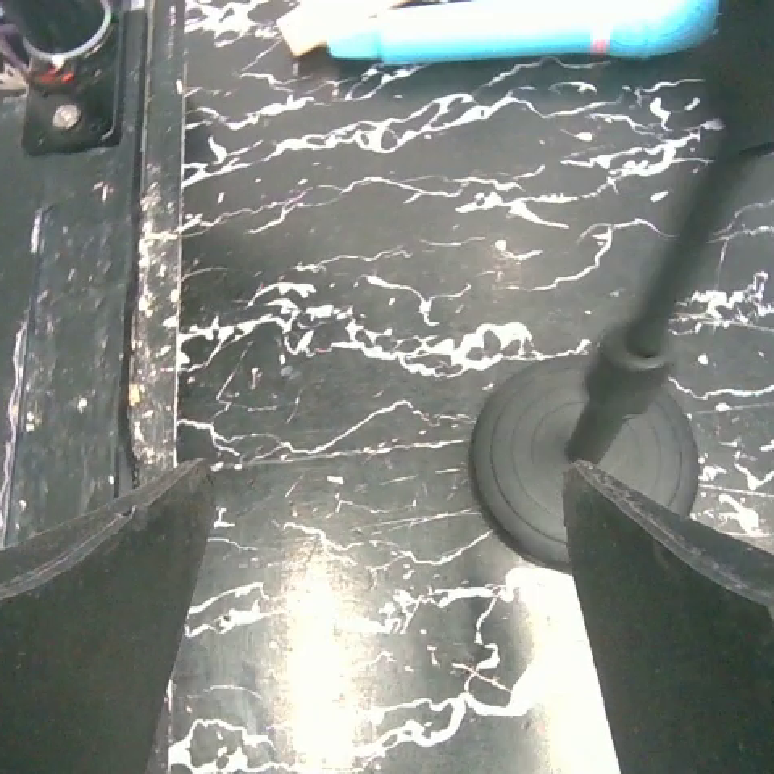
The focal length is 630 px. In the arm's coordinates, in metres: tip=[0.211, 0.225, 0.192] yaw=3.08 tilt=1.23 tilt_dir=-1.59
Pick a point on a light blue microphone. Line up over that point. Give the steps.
Light blue microphone: pixel (478, 28)
Where the gripper would land: (431, 561)
Gap right in the image ≈ 0.039 m
Gap up in the image ≈ 0.316 m
Image right, in the arm's axes = (cos(yaw), sin(yaw)) = (cos(3.08), sin(3.08)) = (-0.998, 0.062)
Image up, in the arm's axes = (-sin(yaw), cos(yaw)) = (-0.062, -0.998)
Move = gap right × image right + gap up × image up = 0.039 × (-0.998, 0.062) + 0.316 × (-0.062, -0.998) = (-0.059, -0.313) m
New position = tip + move = (0.211, 0.225) + (-0.059, -0.313) = (0.152, -0.088) m
Length of the move = √((-0.059)² + (-0.313)²) = 0.319 m
Lined up before moving (within 0.02 m)? 0.319 ≥ 0.02, so no
